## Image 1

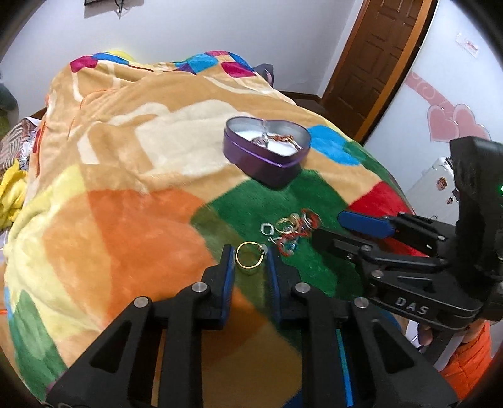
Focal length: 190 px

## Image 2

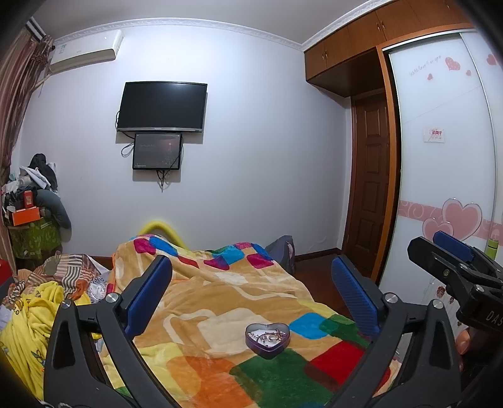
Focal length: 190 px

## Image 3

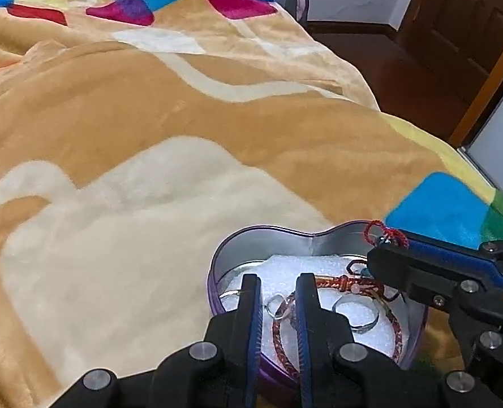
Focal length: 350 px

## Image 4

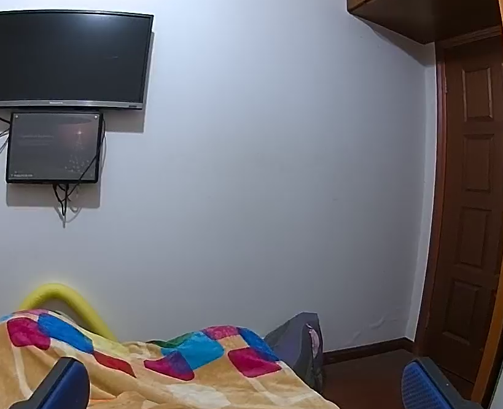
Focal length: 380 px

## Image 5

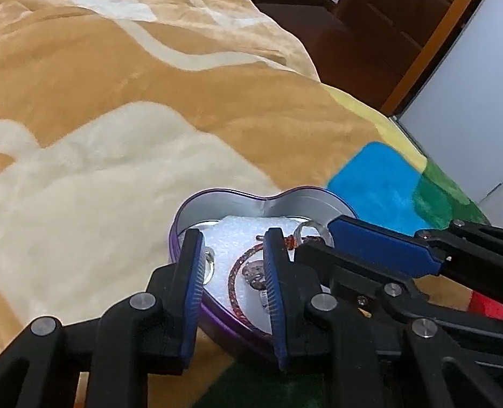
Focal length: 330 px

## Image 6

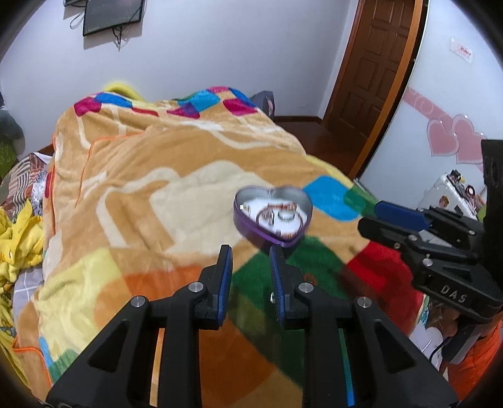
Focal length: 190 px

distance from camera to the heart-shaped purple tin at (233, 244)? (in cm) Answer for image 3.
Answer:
It's about 15.9 cm away.
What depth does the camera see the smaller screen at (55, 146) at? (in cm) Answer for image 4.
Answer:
About 135.0 cm from the camera.
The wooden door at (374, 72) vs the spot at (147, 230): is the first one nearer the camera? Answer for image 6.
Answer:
no
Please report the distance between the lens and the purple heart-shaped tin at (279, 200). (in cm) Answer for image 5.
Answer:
Close to 18.1 cm.
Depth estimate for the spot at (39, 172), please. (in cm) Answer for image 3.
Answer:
I'd say 18.5 cm.
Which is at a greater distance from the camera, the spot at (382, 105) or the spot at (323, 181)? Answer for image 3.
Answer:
My answer is the spot at (382, 105).
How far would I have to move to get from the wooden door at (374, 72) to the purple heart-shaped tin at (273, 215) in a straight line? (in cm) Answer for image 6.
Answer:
Roughly 194.6 cm.
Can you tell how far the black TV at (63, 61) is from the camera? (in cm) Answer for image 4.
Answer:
I'd estimate 134.3 cm.
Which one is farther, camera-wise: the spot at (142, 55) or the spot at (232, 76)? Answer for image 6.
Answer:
The more distant is the spot at (232, 76).
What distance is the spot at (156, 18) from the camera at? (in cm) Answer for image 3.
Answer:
53.0 cm from the camera.
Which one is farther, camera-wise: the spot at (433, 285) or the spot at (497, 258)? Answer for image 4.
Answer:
The spot at (433, 285).
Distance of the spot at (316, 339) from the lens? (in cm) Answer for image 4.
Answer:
It's 164.1 cm away.
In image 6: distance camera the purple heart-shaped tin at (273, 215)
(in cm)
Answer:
23.8 cm from the camera.
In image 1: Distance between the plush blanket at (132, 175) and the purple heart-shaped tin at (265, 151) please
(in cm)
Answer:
~12.4 cm
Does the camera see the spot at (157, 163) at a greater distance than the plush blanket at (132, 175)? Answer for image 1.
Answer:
yes
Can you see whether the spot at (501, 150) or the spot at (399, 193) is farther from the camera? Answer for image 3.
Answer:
The spot at (501, 150) is further.
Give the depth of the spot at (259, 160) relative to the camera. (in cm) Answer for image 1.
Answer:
17.5 cm from the camera.
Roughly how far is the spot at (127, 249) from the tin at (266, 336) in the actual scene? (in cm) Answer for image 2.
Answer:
I'd say 65.9 cm.
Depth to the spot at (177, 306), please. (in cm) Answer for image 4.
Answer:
Roughly 165.5 cm.
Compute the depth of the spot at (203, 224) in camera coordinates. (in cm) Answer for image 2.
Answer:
Estimated at 164.0 cm.
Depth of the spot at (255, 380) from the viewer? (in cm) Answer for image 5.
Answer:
Somewhere near 14.5 cm.
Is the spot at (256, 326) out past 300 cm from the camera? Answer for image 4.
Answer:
no
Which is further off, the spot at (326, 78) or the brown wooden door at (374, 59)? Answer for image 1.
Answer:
The farther one is the spot at (326, 78).
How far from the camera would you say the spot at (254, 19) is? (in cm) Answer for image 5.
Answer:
I'd say 49.6 cm.
